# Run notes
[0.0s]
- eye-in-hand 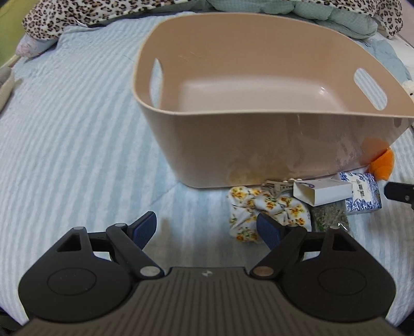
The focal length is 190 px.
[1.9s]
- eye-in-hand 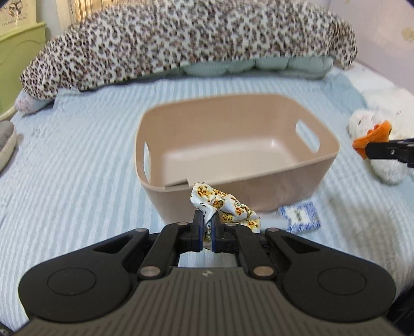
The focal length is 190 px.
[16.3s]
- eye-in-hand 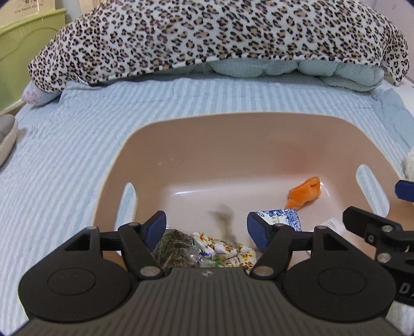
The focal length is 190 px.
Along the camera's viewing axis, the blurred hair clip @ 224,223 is 0.24m out.
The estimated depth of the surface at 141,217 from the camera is 0.21m.
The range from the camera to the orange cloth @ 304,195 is 0.23m.
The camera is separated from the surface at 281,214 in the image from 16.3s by 0.22m.
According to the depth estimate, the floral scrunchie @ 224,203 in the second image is 0.14m from the camera.
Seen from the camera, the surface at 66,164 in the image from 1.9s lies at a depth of 0.37m.
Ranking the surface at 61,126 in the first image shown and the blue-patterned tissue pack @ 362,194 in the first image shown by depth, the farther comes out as the surface at 61,126 in the first image shown.
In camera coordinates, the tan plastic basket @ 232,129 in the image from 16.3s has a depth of 0.22m.
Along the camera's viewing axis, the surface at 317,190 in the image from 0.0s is 0.14m out.
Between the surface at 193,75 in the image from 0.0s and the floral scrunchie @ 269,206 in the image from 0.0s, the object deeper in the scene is the surface at 193,75 in the image from 0.0s.
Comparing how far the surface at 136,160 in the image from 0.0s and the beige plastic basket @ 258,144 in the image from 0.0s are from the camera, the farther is the surface at 136,160 in the image from 0.0s.
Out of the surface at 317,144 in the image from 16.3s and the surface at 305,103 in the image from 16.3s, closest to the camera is the surface at 317,144 in the image from 16.3s.
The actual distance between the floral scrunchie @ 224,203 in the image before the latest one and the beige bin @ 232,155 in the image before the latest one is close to 0.26m.
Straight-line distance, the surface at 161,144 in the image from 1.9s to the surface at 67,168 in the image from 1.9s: 0.24m.
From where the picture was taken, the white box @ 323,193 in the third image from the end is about 0.14m away.
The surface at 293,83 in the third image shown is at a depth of 0.53m.
